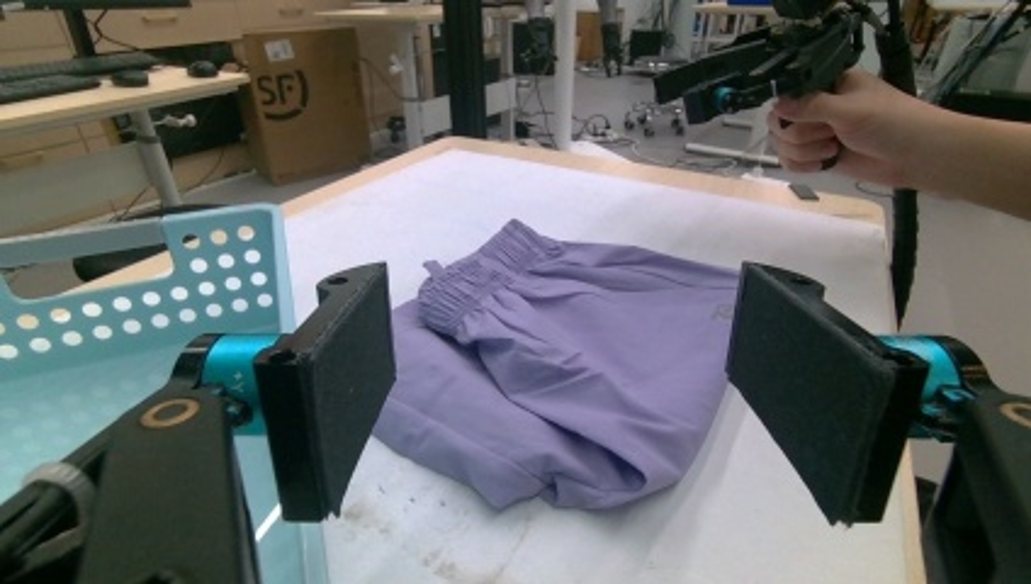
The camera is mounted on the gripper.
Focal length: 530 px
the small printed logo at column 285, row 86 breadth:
20 cm
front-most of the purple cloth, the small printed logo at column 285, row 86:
The purple cloth
